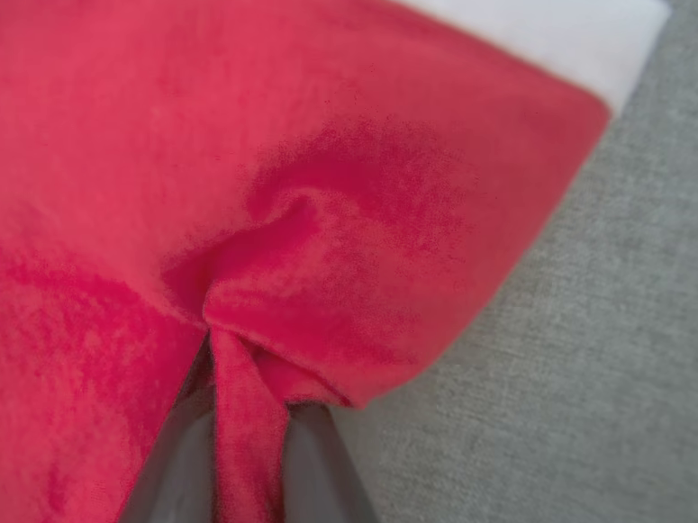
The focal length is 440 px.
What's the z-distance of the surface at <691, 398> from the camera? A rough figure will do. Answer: Around 87 mm.
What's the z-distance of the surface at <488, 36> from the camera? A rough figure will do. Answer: Around 87 mm.
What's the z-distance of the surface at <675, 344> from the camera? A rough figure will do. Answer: Around 88 mm.
